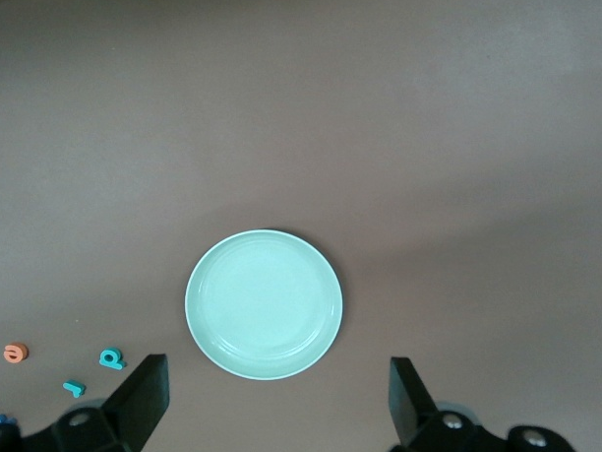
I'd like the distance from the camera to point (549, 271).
About 19.4 inches
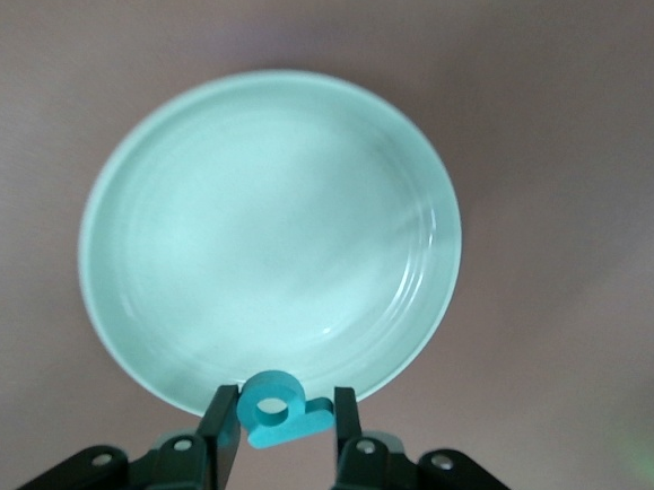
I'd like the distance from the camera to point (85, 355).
About 9.8 inches
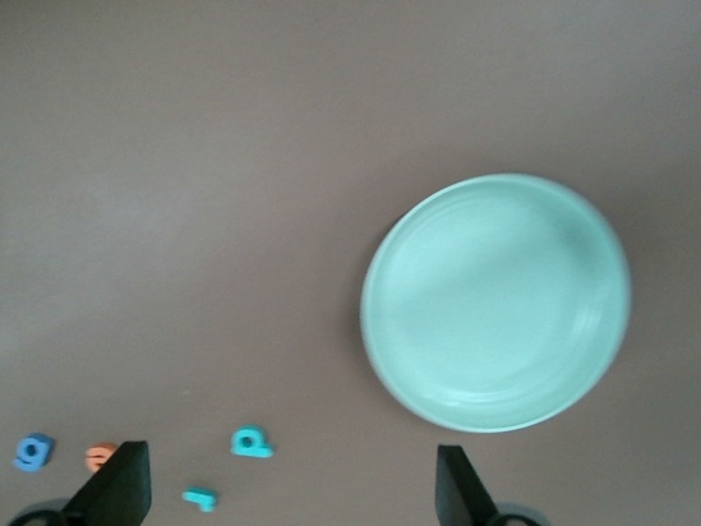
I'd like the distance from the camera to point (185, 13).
About 14.2 inches
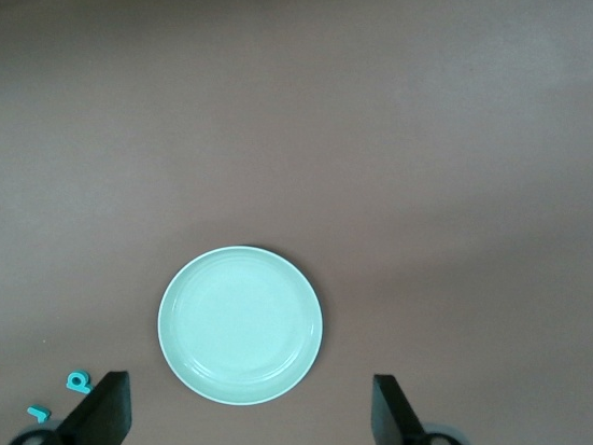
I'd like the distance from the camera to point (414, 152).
About 20.0 inches
